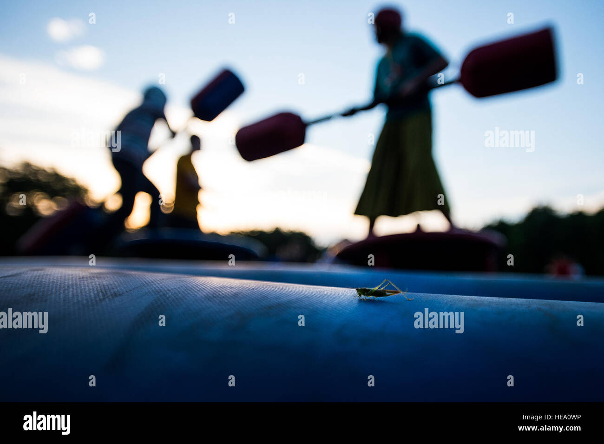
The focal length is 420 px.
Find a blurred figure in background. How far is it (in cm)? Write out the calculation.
Position in the image: (402, 126)
Edge pixels: (398, 12), (400, 215)
Size in pixels = sqrt((400 - 398)^2 + (215 - 12)^2) = 203 px
Actual size: about 141.9 cm
Depth = focal length * actual size / size in pixels = 420 * 141.9 / 203 = 293.6 cm
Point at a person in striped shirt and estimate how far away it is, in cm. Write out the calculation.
Position in the image: (138, 154)
Edge pixels: (121, 229), (148, 88)
Size in pixels = sqrt((148 - 121)^2 + (229 - 88)^2) = 144 px
Actual size: about 139.6 cm
Depth = focal length * actual size / size in pixels = 420 * 139.6 / 144 = 407.2 cm
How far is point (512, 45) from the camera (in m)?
1.75
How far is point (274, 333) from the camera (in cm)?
93.5
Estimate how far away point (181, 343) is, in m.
0.91
